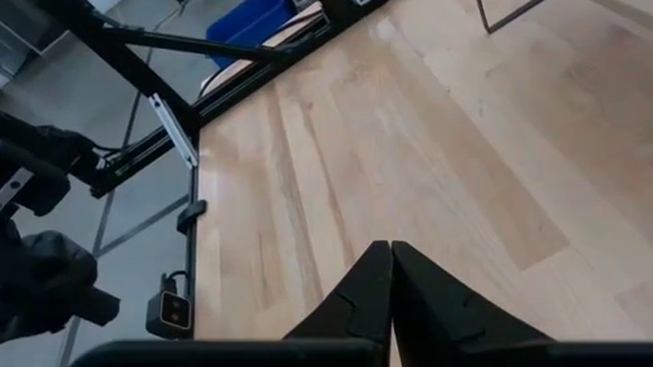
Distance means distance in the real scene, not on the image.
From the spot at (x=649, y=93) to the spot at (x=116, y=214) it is 319.7 cm.
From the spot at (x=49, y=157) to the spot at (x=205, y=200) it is 36.3 cm.
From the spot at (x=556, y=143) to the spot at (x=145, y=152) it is 79.1 cm.
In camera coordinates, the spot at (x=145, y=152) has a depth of 88.5 cm.
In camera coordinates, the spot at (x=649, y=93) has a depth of 36.7 cm.
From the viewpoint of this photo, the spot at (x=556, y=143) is 39.1 cm away.
